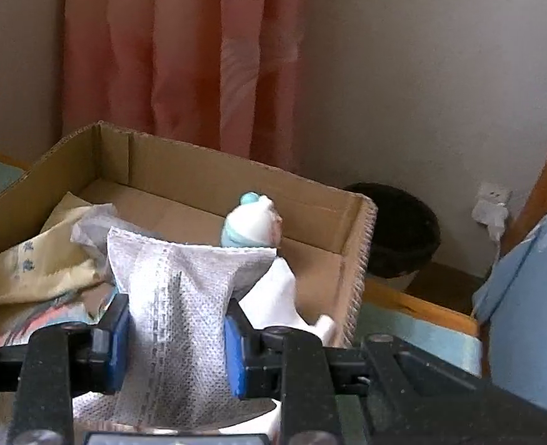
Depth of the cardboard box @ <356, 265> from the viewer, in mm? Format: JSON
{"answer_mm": 313}
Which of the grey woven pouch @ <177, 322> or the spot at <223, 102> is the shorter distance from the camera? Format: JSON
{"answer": "grey woven pouch @ <177, 322>"}
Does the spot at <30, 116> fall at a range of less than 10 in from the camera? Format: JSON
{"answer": false}
